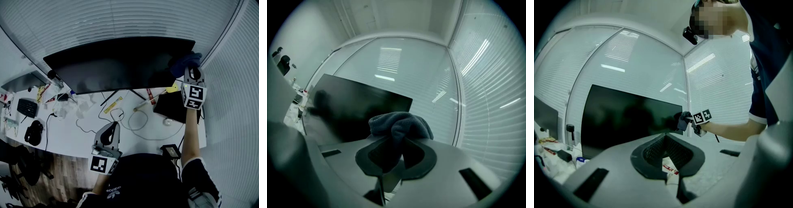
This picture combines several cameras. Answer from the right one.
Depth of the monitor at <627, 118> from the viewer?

26.7 centimetres

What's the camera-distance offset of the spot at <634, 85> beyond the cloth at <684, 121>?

8.0 centimetres

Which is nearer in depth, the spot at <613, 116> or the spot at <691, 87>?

the spot at <613, 116>

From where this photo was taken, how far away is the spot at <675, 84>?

77.2 centimetres

